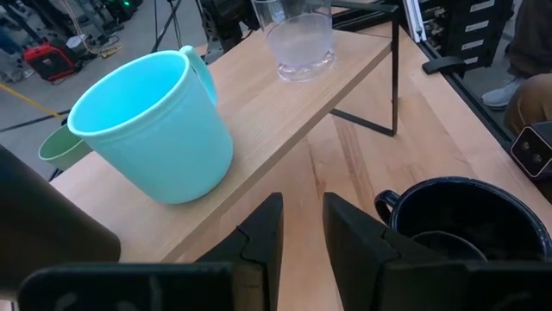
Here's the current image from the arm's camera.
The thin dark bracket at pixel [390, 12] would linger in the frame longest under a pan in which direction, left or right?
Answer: Right.
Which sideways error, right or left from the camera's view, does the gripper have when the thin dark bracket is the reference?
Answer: Left.
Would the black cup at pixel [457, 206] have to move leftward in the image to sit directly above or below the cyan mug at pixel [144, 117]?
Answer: Yes.
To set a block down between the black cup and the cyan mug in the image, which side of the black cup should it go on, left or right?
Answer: Left.
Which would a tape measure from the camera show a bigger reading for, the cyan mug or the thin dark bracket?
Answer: The thin dark bracket.
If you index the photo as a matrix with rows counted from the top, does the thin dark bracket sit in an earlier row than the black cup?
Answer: Yes.
